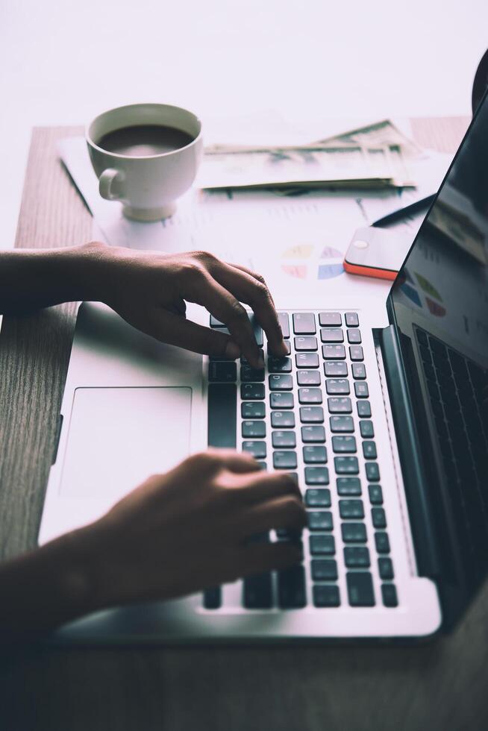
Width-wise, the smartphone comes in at 5.7 centimetres.
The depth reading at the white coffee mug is 73.9 centimetres.
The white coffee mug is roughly 9.2 centimetres across.
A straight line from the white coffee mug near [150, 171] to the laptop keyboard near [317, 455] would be 28.5 centimetres long.
